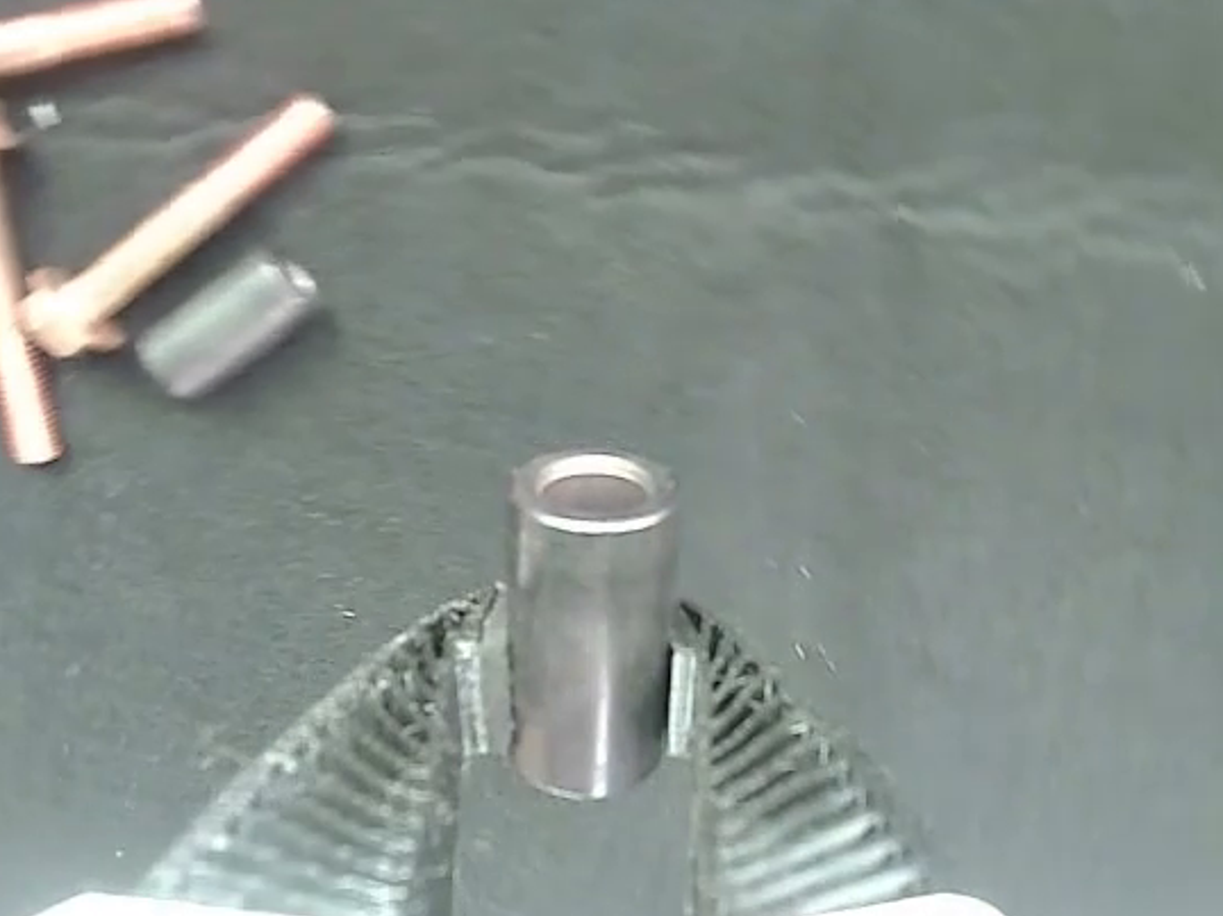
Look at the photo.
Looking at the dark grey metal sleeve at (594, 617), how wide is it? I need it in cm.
Best guess: 1.9cm.
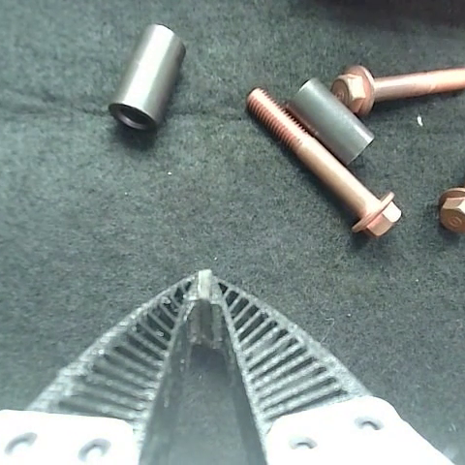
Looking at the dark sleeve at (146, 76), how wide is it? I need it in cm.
Best guess: 1.8cm.
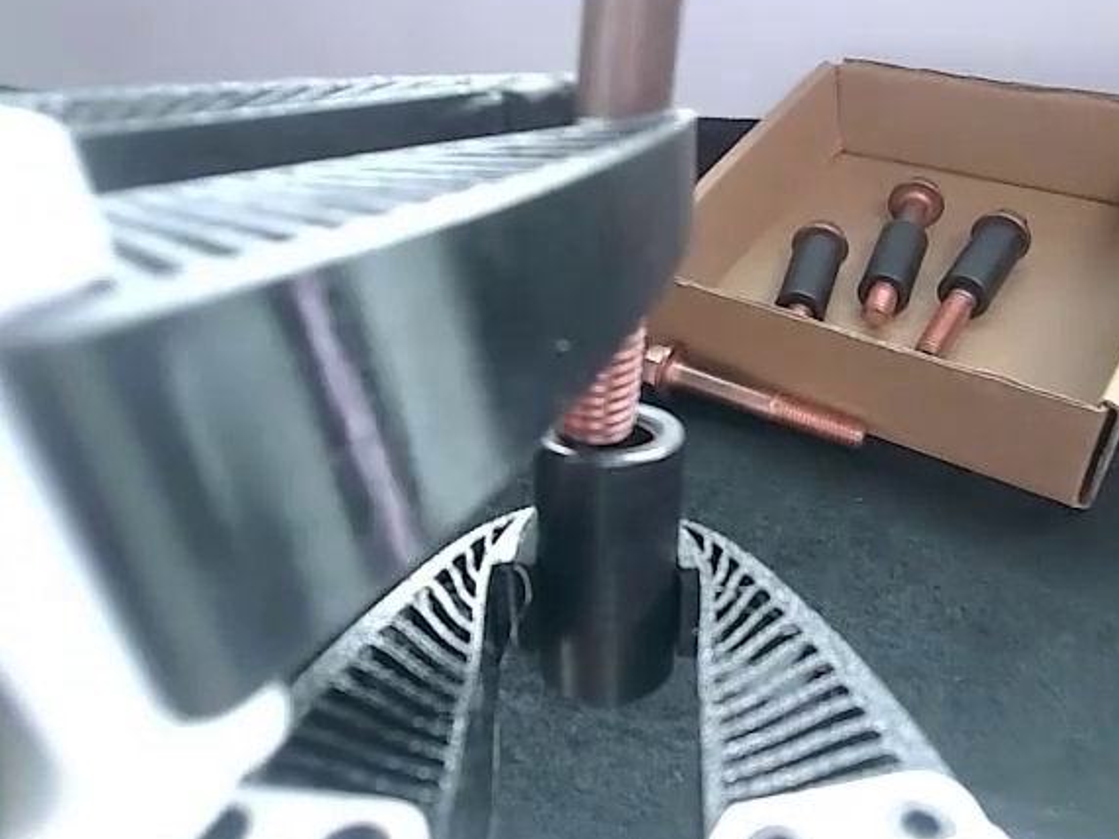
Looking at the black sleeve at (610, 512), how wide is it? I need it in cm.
Best guess: 1.8cm.
